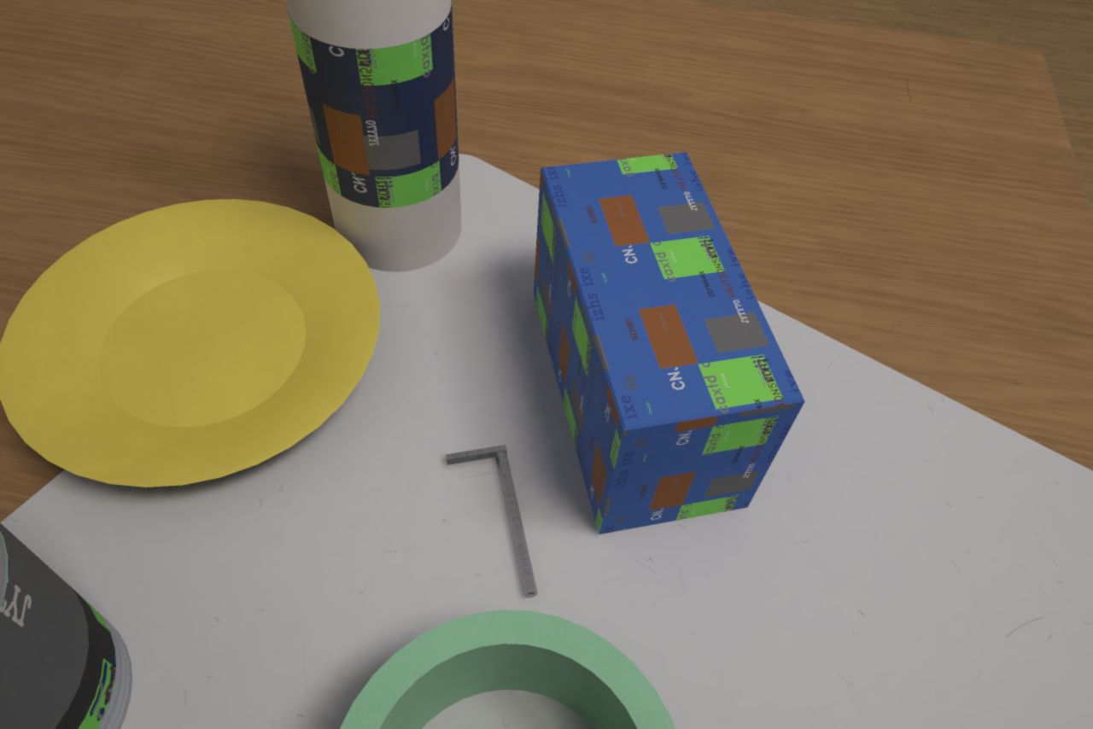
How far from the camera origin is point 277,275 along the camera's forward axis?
0.372 metres

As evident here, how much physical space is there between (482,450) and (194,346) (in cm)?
13.2

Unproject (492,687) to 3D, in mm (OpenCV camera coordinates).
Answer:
(-18, 106, 273)

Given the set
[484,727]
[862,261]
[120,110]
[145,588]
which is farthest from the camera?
[120,110]

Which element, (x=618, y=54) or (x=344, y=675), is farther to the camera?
(x=618, y=54)

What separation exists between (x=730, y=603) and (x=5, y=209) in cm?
37.6

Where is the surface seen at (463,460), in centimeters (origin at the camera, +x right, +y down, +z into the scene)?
(-3.2, 3.7, 32.4)

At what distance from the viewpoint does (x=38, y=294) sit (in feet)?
1.134

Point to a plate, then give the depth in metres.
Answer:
[188, 342], 0.349 metres

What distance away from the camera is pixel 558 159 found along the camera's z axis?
1.440ft

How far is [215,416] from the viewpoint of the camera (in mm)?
329

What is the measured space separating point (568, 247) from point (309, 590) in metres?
0.152

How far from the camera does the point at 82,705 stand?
239mm

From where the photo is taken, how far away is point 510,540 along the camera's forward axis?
30.8 cm

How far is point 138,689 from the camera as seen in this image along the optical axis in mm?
271

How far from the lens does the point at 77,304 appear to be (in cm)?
35.0

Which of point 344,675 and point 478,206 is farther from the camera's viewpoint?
point 478,206

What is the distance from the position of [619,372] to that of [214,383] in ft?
0.574
